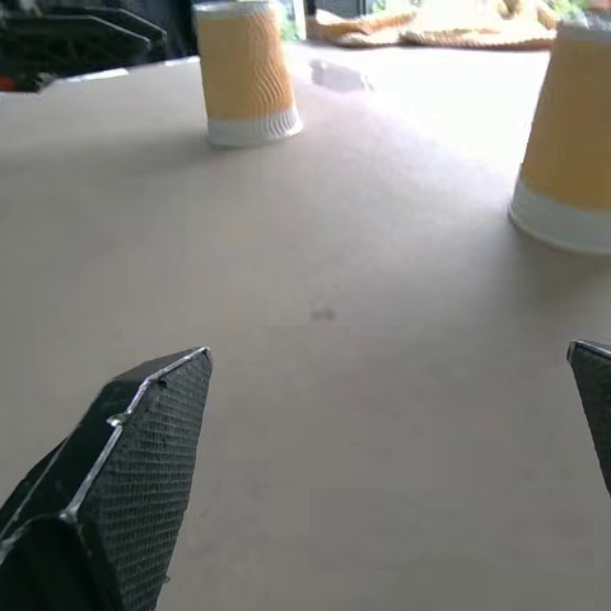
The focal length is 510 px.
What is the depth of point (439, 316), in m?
0.194
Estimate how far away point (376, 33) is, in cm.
63.2
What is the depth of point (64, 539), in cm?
5.7
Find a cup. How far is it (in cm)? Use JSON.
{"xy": [246, 79], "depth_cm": 33.3}
